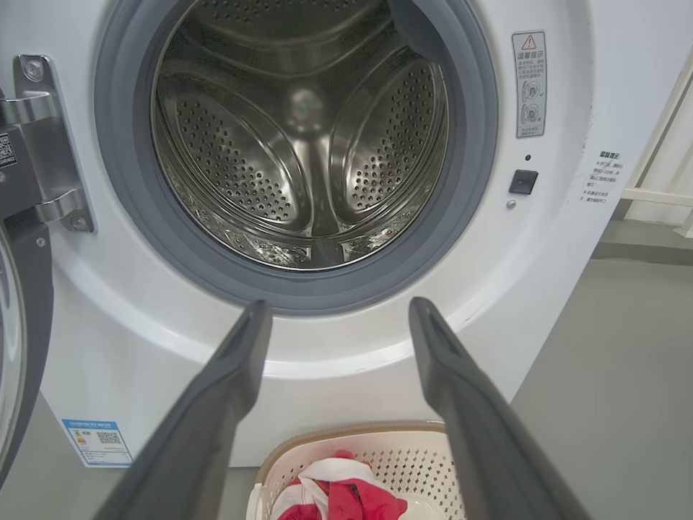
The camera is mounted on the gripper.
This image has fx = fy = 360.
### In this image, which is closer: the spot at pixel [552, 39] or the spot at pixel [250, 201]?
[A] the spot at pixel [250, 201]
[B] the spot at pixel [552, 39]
B

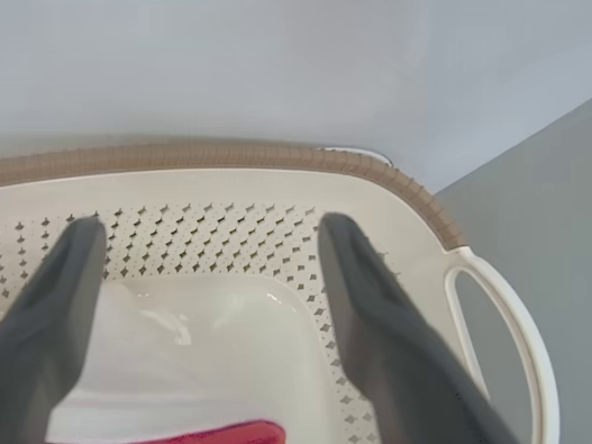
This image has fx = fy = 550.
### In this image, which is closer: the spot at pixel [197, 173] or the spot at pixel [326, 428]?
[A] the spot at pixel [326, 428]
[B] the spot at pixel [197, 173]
B

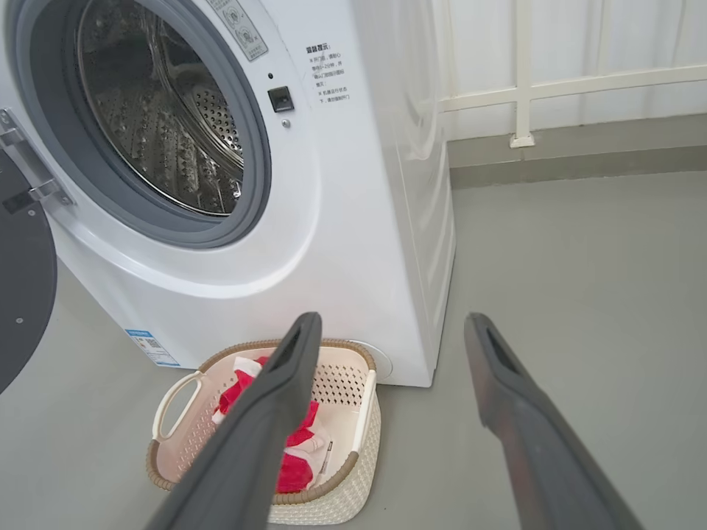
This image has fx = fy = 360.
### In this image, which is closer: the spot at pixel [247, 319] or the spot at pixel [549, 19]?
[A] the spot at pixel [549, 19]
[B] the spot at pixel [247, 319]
B

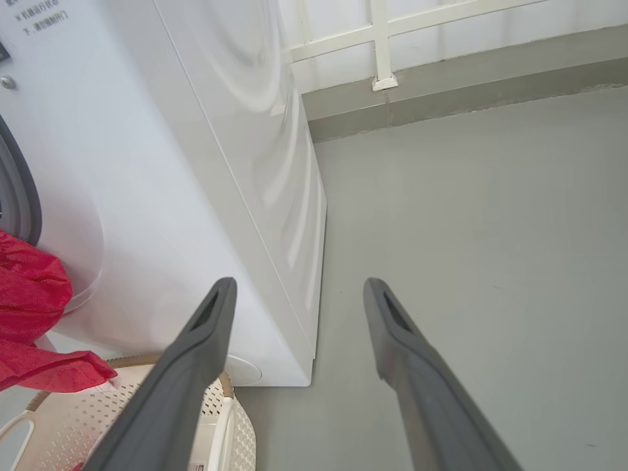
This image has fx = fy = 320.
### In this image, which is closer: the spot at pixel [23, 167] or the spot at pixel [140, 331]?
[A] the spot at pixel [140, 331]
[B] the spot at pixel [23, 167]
B

